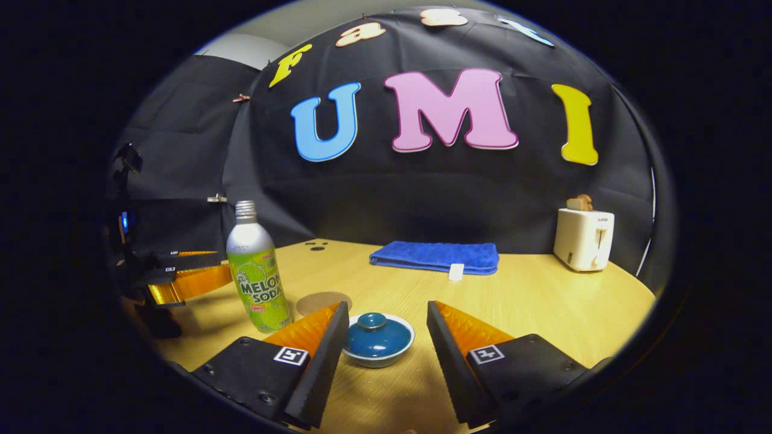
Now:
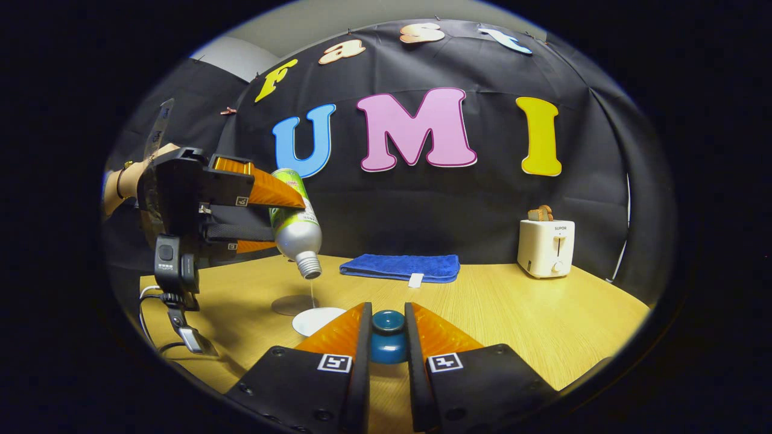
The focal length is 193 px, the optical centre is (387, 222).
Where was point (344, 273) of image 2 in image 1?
[374, 264]
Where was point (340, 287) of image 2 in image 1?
[373, 279]
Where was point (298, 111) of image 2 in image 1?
[318, 91]
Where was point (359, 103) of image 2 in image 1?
[387, 81]
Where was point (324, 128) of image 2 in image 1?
[349, 107]
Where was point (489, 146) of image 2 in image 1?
[529, 130]
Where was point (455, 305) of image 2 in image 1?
[500, 299]
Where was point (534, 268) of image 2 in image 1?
[575, 260]
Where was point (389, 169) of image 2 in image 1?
[424, 149]
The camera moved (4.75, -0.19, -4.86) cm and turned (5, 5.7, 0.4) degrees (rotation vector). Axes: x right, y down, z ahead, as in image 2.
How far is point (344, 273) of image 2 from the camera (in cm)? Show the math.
Same point in image 1: (374, 264)
Lens distortion: too large to triangulate
Depth ≈ 55.5 cm
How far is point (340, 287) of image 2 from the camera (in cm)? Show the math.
Same point in image 1: (373, 279)
Lens distortion: too large to triangulate
Depth ≈ 44.9 cm
